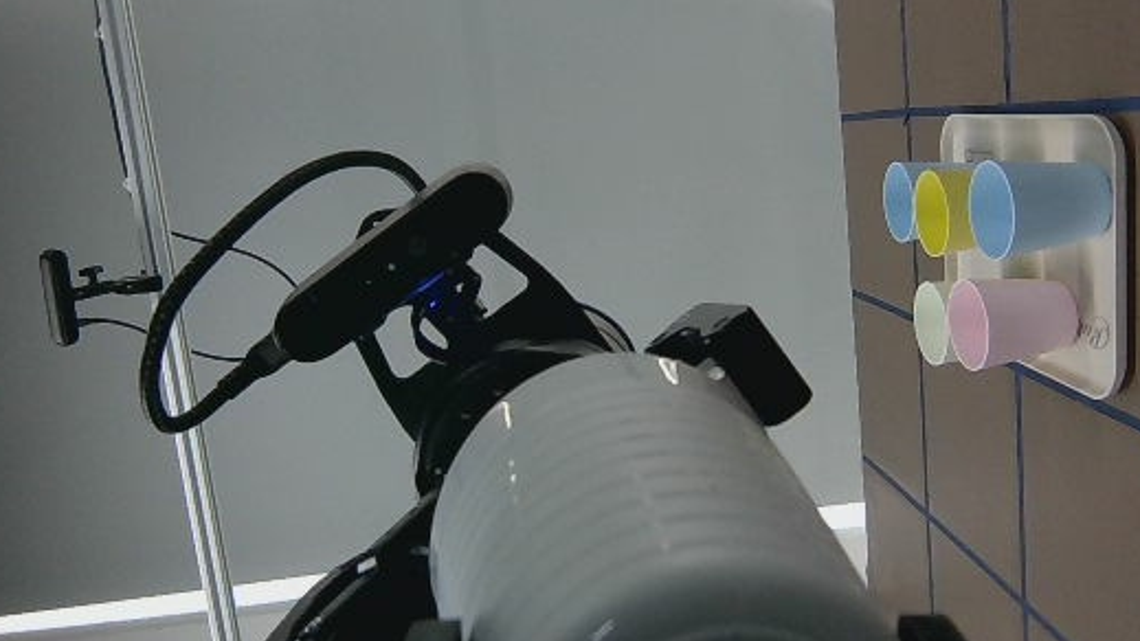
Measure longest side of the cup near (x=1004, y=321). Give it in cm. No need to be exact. 10 cm
